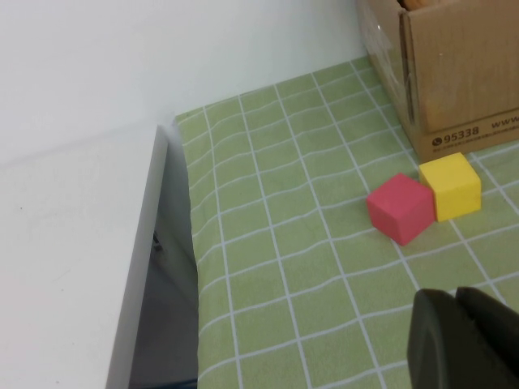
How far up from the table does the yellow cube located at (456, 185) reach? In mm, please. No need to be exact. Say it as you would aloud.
forty millimetres
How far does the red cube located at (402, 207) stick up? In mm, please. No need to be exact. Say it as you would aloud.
thirty-nine millimetres
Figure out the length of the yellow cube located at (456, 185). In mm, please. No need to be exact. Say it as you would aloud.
fifty-three millimetres
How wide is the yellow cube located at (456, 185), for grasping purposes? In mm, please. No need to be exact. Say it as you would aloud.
thirty-eight millimetres
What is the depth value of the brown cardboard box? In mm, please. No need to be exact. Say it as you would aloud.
four hundred eight millimetres
